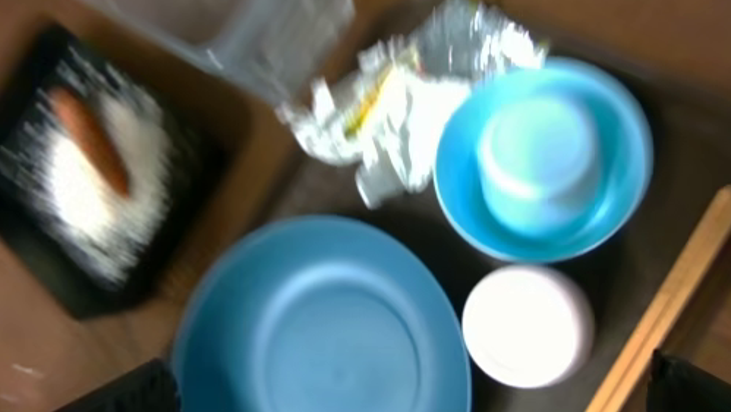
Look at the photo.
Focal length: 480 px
the point at column 305, row 291 camera depth - 13.9 inches
less depth (the point at column 213, row 79 vs the point at column 473, row 399) - The point at column 473, row 399
which farther the point at column 538, row 32 vs the point at column 270, row 208 - The point at column 270, row 208
depth at the point at column 213, row 238 - 15.8 inches
the point at column 142, row 156 depth from viewpoint - 17.5 inches
